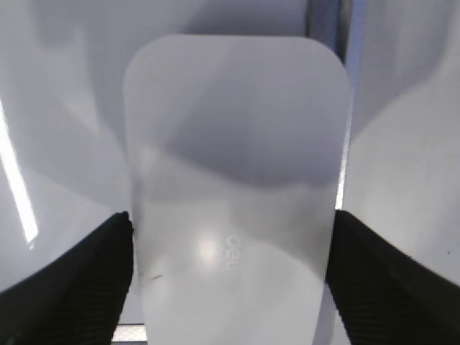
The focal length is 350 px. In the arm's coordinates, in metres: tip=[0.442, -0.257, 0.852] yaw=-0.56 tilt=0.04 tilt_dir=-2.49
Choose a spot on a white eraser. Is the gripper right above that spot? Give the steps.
White eraser: pixel (233, 180)
Spot straight below the gripper: (228, 233)
Error right in the picture ≈ 0.002 m
Error up in the picture ≈ 0.026 m
Picture right, in the arm's axes = (cos(yaw), sin(yaw)) = (cos(-0.56), sin(-0.56)) = (0.847, -0.531)
Picture up, in the arm's axes = (-sin(yaw), cos(yaw)) = (0.531, 0.847)
Move = error right · picture right + error up · picture up = 0.002 · (0.847, -0.531) + 0.026 · (0.531, 0.847) = (0.015, 0.021) m
Goal = tip + move = (0.442, -0.257) + (0.015, 0.021) = (0.457, -0.236) m
Length of the move = √(0.015² + 0.021²) = 0.026 m
Lined up (within 0.02 m)? 0.026 ≥ 0.02, so no
